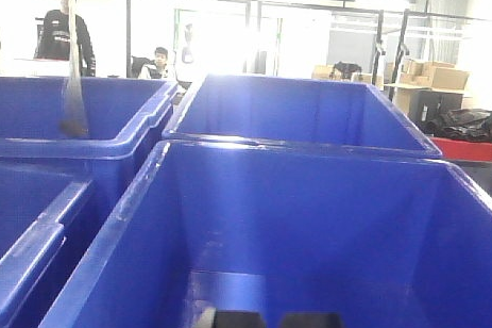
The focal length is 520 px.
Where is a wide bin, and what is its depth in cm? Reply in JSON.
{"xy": [251, 110], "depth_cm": 104.5}
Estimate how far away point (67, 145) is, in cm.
51.0
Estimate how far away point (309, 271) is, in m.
0.672
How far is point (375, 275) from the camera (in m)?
0.673
